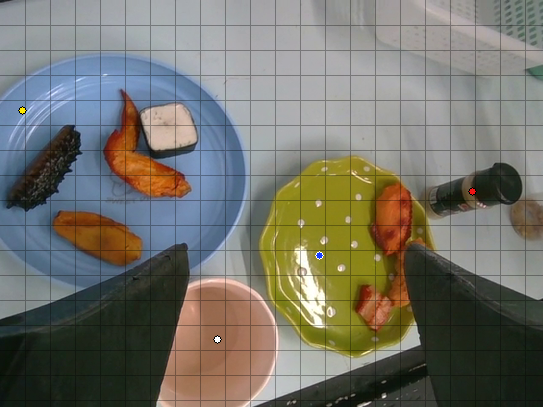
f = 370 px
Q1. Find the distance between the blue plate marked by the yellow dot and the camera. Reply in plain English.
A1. I'd say 11.0 in.

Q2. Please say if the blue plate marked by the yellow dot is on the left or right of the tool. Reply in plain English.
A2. Left for the blue plate marked by the yellow dot.

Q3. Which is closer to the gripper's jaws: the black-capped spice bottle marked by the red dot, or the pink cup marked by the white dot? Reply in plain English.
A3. The pink cup is closer.

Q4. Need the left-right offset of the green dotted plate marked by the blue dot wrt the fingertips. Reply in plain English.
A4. I'd say 0.8 in right.

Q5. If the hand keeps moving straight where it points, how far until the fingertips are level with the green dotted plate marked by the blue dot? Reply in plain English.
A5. Still 4.4 in.

